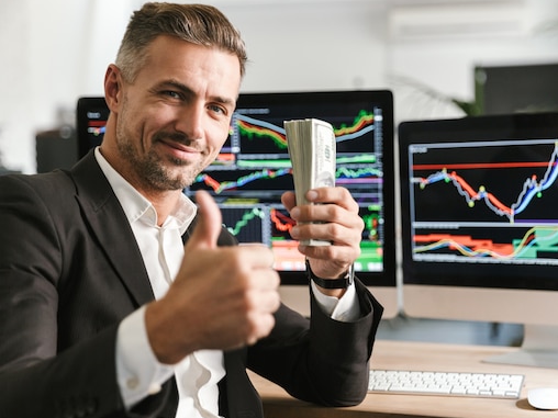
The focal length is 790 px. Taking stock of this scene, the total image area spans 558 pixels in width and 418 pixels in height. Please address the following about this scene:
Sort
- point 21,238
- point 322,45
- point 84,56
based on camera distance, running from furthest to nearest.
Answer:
point 322,45 → point 84,56 → point 21,238

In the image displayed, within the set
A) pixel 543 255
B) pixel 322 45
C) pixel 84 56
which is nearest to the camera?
pixel 543 255

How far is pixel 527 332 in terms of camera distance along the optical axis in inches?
69.9

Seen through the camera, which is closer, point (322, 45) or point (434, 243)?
point (434, 243)

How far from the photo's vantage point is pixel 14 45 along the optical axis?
5716 mm

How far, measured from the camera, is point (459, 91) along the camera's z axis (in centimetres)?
802

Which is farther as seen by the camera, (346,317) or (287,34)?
(287,34)

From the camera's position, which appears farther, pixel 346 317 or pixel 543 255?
pixel 543 255

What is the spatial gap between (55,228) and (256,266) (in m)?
0.49

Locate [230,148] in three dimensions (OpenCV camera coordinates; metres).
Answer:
(-0.11, -0.14, 1.84)

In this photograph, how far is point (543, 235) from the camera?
1652 mm

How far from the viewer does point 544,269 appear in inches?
65.1

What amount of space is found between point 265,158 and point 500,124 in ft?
1.72

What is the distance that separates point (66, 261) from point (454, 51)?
739cm

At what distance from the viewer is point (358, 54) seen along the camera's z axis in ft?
27.2

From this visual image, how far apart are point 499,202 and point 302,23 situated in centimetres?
700

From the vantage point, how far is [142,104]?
1316mm

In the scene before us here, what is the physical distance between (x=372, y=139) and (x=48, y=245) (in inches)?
33.9

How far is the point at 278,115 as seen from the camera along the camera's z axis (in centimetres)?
182

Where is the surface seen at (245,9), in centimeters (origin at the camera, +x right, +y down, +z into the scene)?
(-36, -213, 844)

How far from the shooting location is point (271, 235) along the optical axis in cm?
184

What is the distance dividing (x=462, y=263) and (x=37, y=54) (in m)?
5.07

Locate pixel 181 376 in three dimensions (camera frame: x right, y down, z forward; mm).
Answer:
(-158, 274, 1287)
